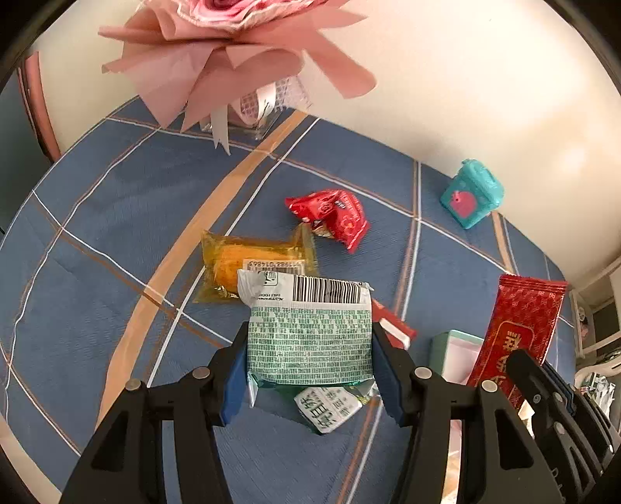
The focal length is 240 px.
Let me check the distance from pixel (507, 204) to pixel (405, 108). In cm, please.

29.7 cm

As seen in the photo, which lies farther from the camera: pixel (405, 108) or pixel (507, 204)?

pixel (507, 204)

Range to pixel (305, 304)? In cm, please.

10.6 cm

Out of pixel (366, 335) and pixel (192, 254), which is closer in?

pixel (366, 335)

Range to pixel (374, 248)? In cm, please.

25.9 cm

please estimate depth for pixel (410, 273)
In cm, please.

25.5 cm

